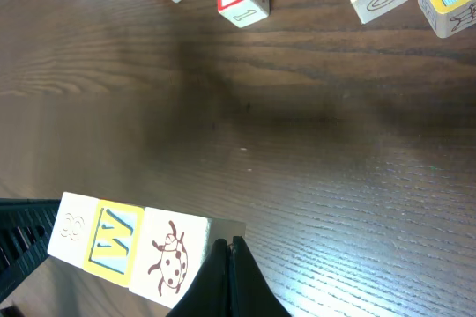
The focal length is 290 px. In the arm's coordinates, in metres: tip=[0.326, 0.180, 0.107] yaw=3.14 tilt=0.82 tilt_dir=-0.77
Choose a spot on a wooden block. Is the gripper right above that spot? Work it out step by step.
Wooden block: at (450, 18)
Where the gripper would land: (331, 226)
Gap right in the image ~ 0.068 m
Gap up in the image ~ 0.107 m
Image right, in the arm's axes = (cos(yaw), sin(yaw)) = (cos(3.14), sin(3.14)) = (-1.000, 0.002)
Image up, in the arm's axes = (-sin(yaw), cos(yaw)) = (-0.002, -1.000)
Move = gap right * image right + gap up * image up = 0.068 * (-1.000, 0.002) + 0.107 * (-0.002, -1.000) = (-0.068, -0.107) m
New position = tip + move = (0.326, 0.180) + (-0.068, -0.107) = (0.258, 0.073) m
Length of the move = sqrt((-0.068)**2 + (-0.107)**2) = 0.127 m
Lined up (within 0.02 m)? 0.127 >= 0.02, so no
